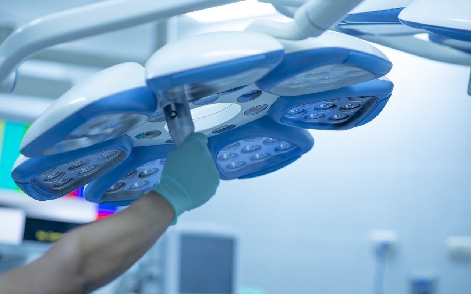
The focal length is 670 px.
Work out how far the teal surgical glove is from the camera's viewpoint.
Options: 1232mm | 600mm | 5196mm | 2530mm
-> 1232mm
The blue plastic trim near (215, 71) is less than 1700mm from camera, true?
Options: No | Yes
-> Yes
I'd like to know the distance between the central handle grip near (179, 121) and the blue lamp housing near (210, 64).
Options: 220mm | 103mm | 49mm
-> 220mm
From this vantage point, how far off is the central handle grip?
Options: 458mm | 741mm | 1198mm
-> 1198mm
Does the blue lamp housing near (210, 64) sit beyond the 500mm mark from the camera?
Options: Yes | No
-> Yes
